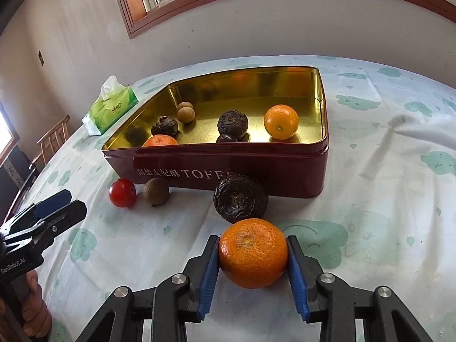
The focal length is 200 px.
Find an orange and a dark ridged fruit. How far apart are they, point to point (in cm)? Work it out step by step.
Orange: pixel (252, 252), depth ≈ 9.7 cm
Dark ridged fruit: pixel (239, 198), depth ≈ 13.2 cm
Offset in the image plane ≈ 2.8 cm
Depth offset = 13.2 - 9.7 = 3.5 cm
Total distance = sqrt(offset in the image plane^2 + depth offset^2) = sqrt(2.8^2 + 3.5^2) = 4.5 cm
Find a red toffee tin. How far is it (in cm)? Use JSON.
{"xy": [286, 178], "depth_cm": 13.9}
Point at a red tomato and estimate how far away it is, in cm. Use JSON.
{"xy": [122, 192], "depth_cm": 16.6}
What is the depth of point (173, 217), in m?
0.161
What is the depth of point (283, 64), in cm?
38.1
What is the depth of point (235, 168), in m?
0.143
